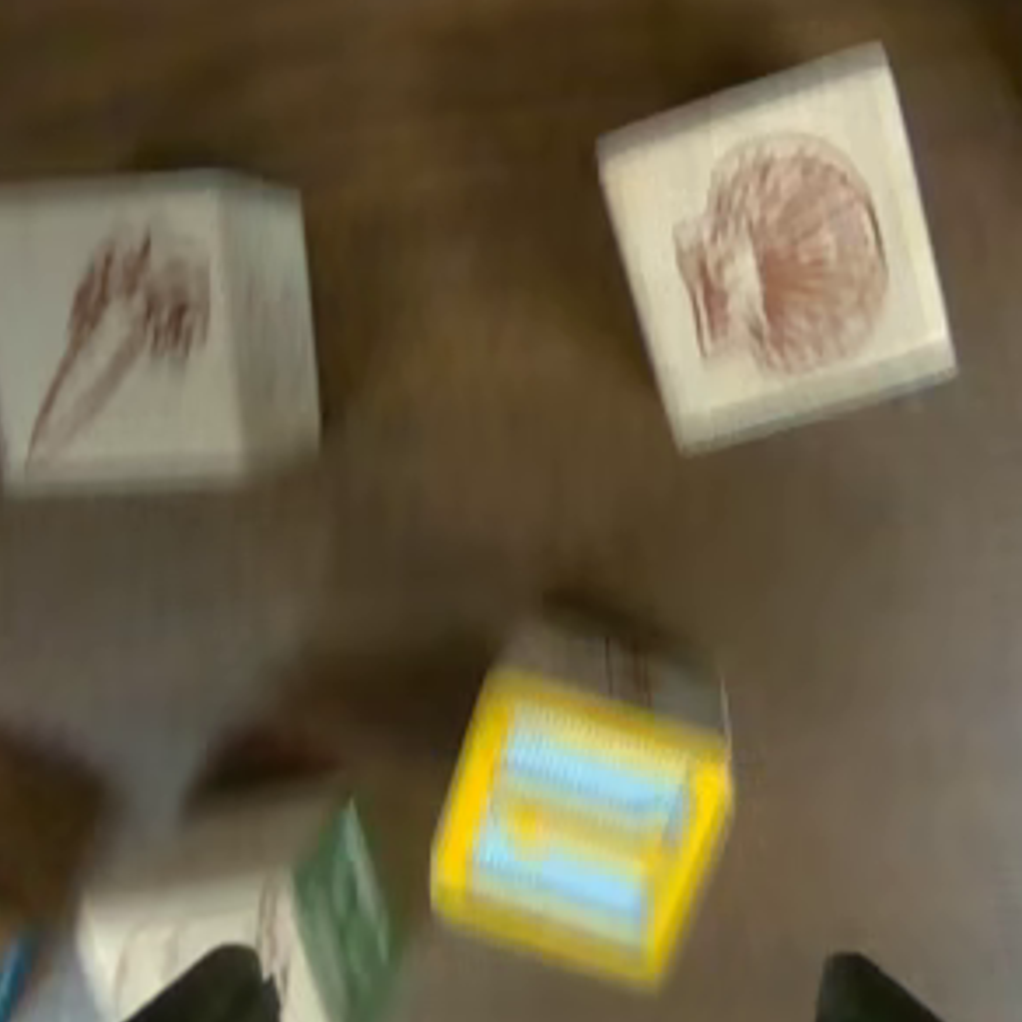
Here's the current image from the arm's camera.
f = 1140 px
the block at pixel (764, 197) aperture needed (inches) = 1.1
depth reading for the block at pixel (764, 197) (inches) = 4.5
